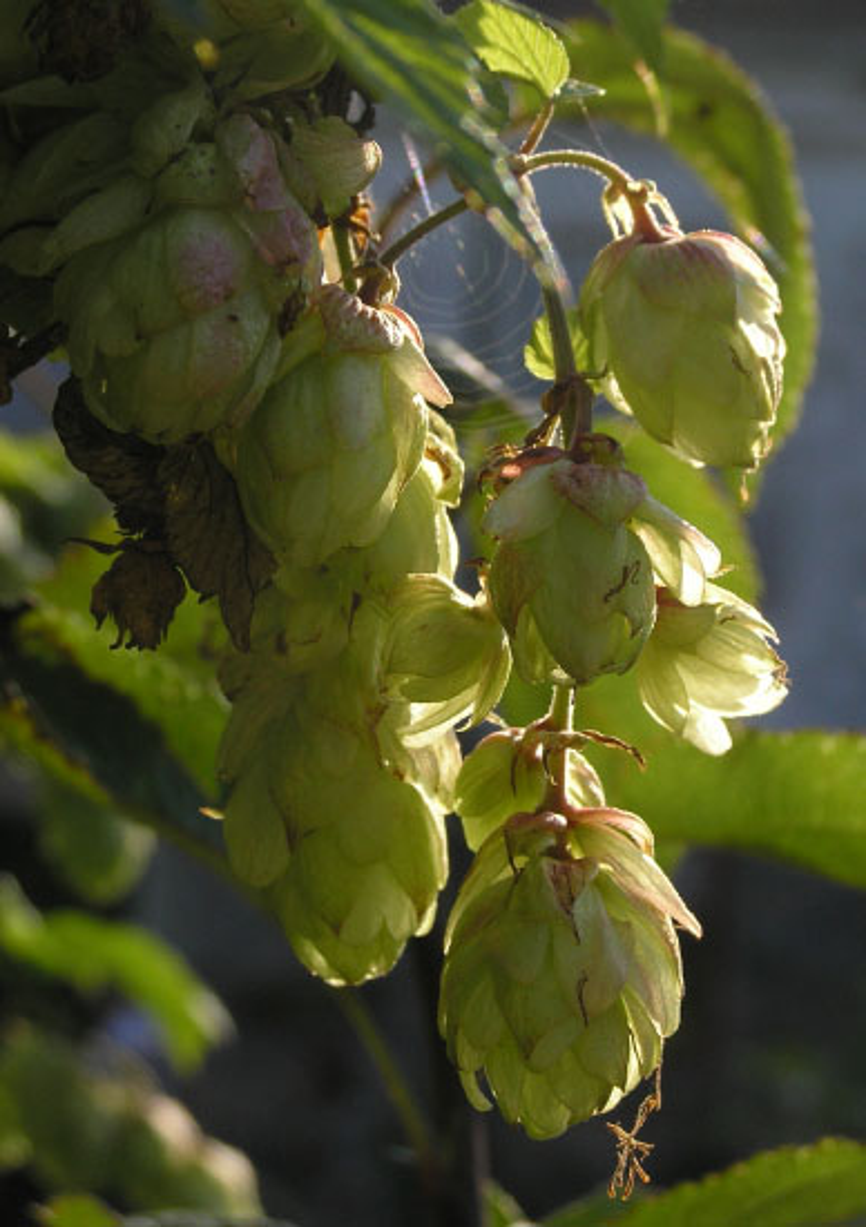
Determine the physical width of the green hop cone @ x=561, y=967. Give it in m. Return JSON.
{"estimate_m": 0.027}
Say the depth of the dark leaf @ x=213, y=536. Give it in m. Return JSON.
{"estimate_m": 0.272}
Estimate how far from the lens the green stem @ x=518, y=172 is. Give it in m. Return JSON.
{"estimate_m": 0.274}
How long is it, the hop cone @ x=190, y=291 (m)? Return JSON.
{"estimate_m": 0.035}
How far does the green hop cone @ x=561, y=967 lie from the point of view of this shot (m)? Return JSON.
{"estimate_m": 0.272}
